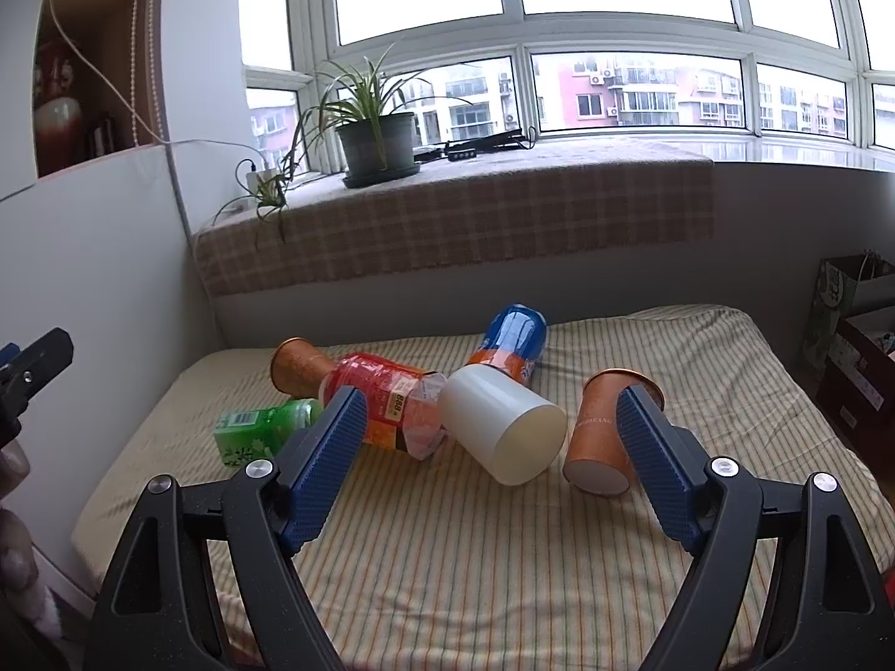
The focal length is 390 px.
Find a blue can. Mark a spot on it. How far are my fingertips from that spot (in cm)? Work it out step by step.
Where the fingertips would meet: pixel (495, 394), depth: about 12.9 cm
Blue can: pixel (513, 339), depth: about 37.4 cm
Ahead = object depth - fingertip depth = 37.4 - 12.9 = 24.5 cm
Right of the fingertips: about 1.9 cm
Down from the fingertips: about 1.4 cm
Straight-line distance = sqrt(ahead^2 + right^2 + down^2) = sqrt(24.5^2 + 1.9^2 + 1.4^2) = 24.6 cm
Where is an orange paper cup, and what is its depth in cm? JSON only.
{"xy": [603, 446], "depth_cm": 23.8}
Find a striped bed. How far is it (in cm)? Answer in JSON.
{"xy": [499, 572], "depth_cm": 20.7}
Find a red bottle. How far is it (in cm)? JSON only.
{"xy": [381, 403], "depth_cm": 28.8}
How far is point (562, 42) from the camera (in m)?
1.05
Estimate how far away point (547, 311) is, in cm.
59.7
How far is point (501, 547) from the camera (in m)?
0.23
